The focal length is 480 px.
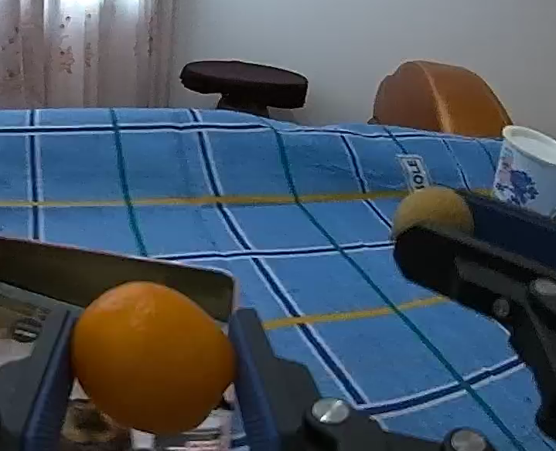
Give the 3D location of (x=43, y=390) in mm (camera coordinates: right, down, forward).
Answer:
(-43, 33, 79)

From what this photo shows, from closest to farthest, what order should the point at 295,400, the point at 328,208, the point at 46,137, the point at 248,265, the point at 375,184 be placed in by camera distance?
the point at 295,400 < the point at 248,265 < the point at 46,137 < the point at 328,208 < the point at 375,184

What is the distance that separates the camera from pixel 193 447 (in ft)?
0.62

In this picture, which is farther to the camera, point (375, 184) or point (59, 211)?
point (375, 184)

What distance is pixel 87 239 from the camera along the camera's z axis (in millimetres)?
327

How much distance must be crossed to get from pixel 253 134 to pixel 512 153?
286mm

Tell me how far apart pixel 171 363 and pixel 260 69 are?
2307 mm

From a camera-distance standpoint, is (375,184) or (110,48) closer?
(375,184)

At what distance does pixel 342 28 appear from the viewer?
240.3 centimetres

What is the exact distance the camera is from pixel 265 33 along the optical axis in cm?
244.2

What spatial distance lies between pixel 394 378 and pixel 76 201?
27.7cm

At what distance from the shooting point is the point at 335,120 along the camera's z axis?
8.508ft

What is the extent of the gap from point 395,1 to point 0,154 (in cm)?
243.3

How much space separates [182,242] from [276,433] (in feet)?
0.92

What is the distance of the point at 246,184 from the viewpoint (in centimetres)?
42.6

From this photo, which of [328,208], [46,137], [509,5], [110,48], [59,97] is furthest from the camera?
[509,5]

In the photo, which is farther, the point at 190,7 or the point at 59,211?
the point at 190,7

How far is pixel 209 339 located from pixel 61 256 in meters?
0.16

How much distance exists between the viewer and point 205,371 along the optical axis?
10.1 cm

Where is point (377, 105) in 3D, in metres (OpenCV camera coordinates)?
(0.499, -0.562, 2.203)

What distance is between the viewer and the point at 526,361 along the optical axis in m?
0.10

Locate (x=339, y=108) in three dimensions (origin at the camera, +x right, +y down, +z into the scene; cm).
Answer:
(35.7, -63.7, 257.0)

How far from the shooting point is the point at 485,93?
1.46 meters
